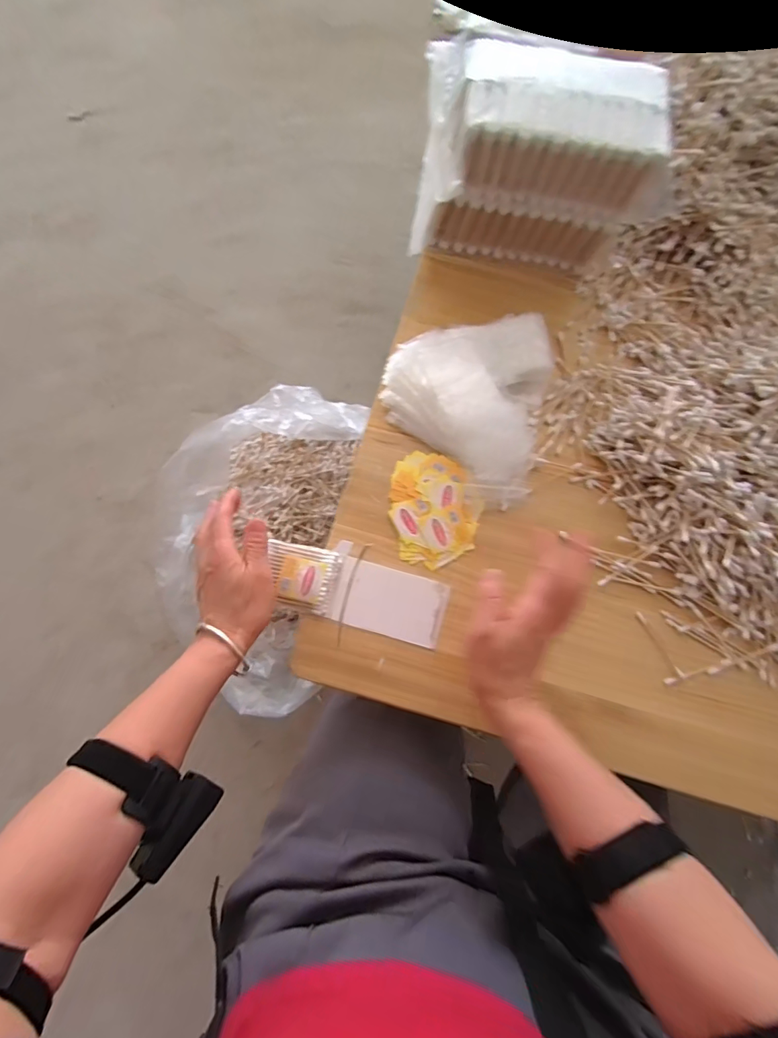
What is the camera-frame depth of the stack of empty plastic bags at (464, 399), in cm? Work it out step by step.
Opposite edges: (502, 318), (502, 509)
Real size across the view ≈ 19.2 cm
Size in pixels = 509 - 318 = 191 px
Focal length ≈ 480 px
Depth = focal length * real size / size in pixels = 480 * 19.2 / 191 = 48.3 cm
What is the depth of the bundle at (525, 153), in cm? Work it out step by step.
Opposite edges: (424, 149), (671, 149)
Real size across the view ≈ 25.5 cm
Size in pixels = 671 - 424 = 247 px
Depth = focal length * real size / size in pixels = 480 * 25.5 / 247 = 49.6 cm
